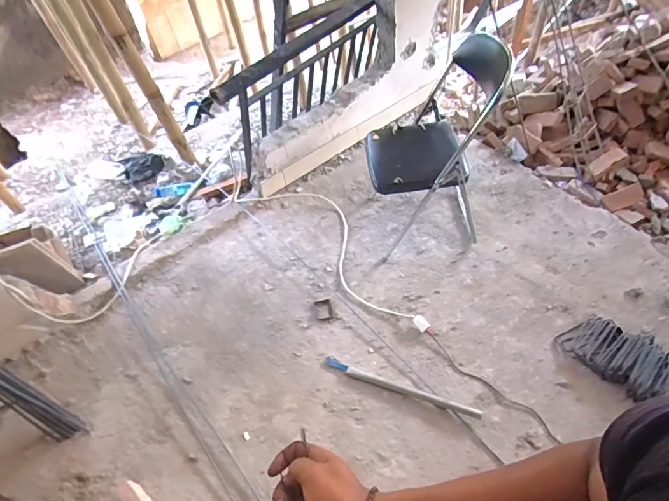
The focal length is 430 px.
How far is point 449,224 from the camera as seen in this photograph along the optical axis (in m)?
1.86

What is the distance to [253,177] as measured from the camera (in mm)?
2048

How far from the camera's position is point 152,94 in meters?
2.07

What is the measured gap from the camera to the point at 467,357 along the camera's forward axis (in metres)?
1.50

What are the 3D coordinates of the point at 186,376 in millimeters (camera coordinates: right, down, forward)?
(-530, 458, 1593)

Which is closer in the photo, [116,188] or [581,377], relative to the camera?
[581,377]

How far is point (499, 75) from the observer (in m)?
1.35

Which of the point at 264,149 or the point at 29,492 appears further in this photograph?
the point at 264,149

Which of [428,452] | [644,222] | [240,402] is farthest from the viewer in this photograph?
[644,222]

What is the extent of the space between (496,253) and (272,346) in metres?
0.99

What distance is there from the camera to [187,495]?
1.36 meters

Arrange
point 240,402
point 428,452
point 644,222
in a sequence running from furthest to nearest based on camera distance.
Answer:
1. point 644,222
2. point 240,402
3. point 428,452

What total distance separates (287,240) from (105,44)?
1550 mm

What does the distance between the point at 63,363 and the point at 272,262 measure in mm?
854

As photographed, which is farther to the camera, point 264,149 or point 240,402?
point 264,149

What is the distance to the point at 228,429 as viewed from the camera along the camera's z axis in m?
1.44

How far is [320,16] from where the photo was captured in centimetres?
210.2

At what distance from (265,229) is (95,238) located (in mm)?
879

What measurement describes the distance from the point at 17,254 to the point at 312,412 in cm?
125.3

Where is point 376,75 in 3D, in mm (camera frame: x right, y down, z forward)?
(211, -861, 2089)

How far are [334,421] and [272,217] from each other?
1.00m

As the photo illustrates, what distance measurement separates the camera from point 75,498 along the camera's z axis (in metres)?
1.38

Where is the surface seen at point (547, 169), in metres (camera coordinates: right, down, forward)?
(1.014, -0.386, 1.946)
